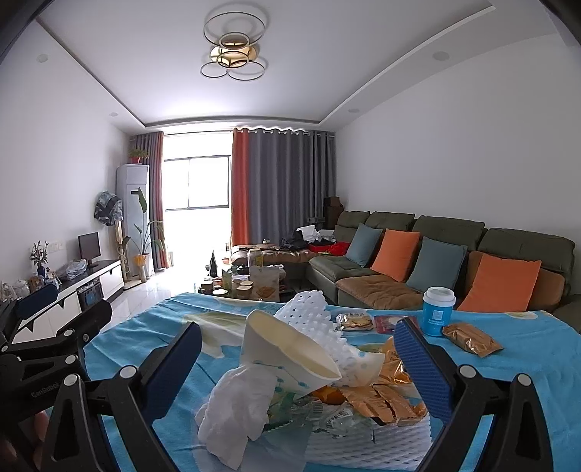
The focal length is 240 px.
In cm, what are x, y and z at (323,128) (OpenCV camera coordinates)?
(54.2, -183.6, 371.0)

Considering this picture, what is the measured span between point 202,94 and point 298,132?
70.63 inches

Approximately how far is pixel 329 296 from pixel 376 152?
1904 millimetres

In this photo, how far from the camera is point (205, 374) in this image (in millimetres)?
243

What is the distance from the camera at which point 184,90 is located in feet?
7.192

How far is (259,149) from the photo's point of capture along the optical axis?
362.4cm

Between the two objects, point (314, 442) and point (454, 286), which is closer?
point (314, 442)

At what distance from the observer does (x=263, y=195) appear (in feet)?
12.205

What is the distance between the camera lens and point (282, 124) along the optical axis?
3506mm

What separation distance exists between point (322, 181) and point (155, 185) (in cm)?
272.7

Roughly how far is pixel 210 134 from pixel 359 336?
4.015 meters

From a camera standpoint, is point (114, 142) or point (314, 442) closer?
point (314, 442)

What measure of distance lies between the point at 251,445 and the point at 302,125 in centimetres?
399.5

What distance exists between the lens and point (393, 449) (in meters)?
0.122

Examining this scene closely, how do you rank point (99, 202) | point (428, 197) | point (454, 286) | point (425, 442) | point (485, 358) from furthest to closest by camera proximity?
point (99, 202), point (428, 197), point (454, 286), point (485, 358), point (425, 442)

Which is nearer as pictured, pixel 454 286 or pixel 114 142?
pixel 454 286

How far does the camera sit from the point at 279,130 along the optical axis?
12.026ft

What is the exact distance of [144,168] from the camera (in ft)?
9.621

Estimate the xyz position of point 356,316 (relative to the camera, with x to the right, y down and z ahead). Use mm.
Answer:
(114, 138, 380)

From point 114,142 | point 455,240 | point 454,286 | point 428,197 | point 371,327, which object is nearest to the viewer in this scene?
point 371,327

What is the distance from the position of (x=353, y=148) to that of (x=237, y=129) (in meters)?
1.847

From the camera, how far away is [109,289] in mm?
1987

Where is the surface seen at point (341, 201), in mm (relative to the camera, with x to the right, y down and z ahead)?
(805, -562, 3713)
